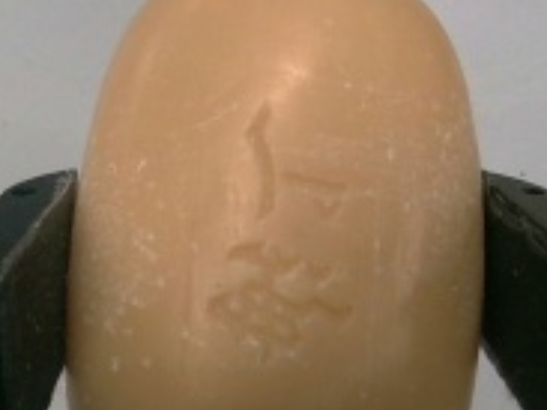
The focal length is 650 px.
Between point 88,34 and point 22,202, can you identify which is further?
point 88,34

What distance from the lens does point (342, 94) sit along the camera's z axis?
8.6cm

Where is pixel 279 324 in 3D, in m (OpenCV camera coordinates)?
(0.001, 0.015, 0.078)

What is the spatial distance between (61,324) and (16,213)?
1.7 centimetres

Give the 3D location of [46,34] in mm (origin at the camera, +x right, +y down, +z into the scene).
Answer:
(-65, -49, 184)

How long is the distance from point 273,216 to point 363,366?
0.070 ft

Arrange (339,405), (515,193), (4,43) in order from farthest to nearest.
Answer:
(4,43), (515,193), (339,405)

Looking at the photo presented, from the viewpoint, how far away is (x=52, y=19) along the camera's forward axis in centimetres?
18.5

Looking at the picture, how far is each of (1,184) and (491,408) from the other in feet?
0.475

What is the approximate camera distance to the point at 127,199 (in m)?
0.085

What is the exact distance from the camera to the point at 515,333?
0.091 metres

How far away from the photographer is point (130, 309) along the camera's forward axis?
0.269 ft

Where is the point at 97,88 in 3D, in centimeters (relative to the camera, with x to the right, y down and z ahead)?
(-5.0, -3.3, 18.2)

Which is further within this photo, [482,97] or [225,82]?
[482,97]

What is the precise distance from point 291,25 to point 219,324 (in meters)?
0.041

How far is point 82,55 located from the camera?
0.184 metres

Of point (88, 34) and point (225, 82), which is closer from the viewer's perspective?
point (225, 82)

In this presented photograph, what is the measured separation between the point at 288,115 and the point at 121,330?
35mm

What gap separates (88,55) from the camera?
0.604 feet

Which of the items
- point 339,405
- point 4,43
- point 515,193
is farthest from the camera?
point 4,43

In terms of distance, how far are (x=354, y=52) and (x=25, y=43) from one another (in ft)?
0.419

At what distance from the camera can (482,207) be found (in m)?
0.101

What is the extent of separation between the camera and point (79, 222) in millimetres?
92
